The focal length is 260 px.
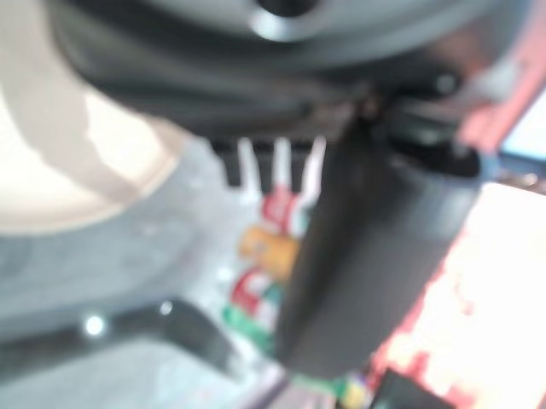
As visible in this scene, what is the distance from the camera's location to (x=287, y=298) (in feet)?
0.28

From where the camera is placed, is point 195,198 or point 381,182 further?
point 195,198

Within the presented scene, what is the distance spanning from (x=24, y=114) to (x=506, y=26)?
19.9cm

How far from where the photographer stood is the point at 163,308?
0.29 meters

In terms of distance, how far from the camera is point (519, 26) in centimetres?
3.9

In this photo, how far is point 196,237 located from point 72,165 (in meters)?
0.14

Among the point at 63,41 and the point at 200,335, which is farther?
the point at 200,335

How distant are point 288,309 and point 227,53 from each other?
0.238 feet

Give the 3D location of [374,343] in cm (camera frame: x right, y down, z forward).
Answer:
(2.6, 3.8, 7.6)

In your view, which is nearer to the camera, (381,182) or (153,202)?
(381,182)

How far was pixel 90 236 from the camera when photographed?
0.19 m

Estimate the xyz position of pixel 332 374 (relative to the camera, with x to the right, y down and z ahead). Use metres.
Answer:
(0.017, 0.057, 0.092)

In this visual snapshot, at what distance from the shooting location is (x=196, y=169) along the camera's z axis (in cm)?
25.2

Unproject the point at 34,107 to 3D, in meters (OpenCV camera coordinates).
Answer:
(-0.135, -0.058, 0.137)

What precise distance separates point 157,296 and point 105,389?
0.11 m

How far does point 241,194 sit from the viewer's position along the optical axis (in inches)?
12.80

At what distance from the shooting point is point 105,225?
0.20m

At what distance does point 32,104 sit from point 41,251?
9.5 centimetres

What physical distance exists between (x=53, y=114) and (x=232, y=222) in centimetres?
21.2

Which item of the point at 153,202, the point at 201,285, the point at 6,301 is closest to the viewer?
the point at 6,301

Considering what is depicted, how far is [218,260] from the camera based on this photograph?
344 millimetres

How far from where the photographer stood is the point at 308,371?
94 mm

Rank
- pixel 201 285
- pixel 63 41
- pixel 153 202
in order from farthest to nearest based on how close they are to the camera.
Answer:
pixel 201 285 > pixel 153 202 > pixel 63 41
